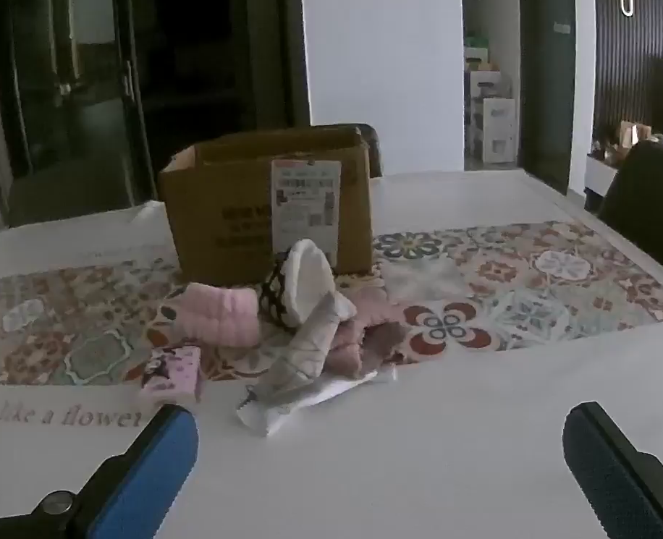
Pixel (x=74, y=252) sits 28.2 inches from the camera.
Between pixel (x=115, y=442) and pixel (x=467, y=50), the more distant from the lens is pixel (x=467, y=50).
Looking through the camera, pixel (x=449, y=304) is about 18.1 inches away.
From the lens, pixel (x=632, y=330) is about 14.7 inches away.
